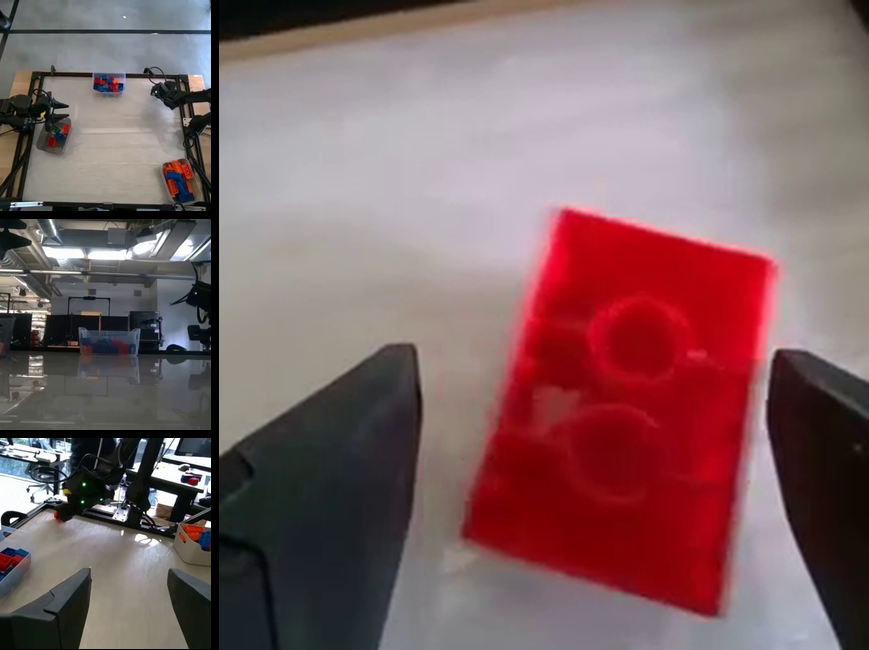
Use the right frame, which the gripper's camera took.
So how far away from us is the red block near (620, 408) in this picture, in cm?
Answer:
approx. 11 centimetres
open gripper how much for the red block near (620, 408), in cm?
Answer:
approx. 3 centimetres
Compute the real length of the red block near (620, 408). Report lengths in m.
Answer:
approx. 0.05 metres
